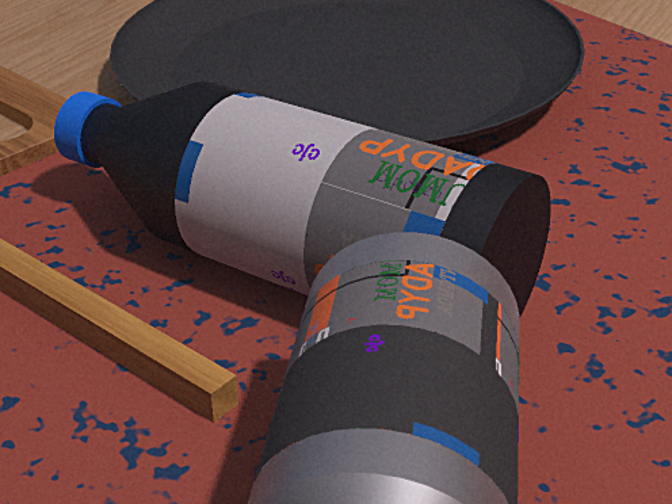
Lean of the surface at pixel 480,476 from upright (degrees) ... 45 deg
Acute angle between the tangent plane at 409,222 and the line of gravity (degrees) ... 44 deg
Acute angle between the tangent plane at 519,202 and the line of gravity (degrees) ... 0 deg
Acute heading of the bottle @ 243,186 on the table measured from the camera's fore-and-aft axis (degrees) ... 57 deg
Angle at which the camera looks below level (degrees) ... 34 deg
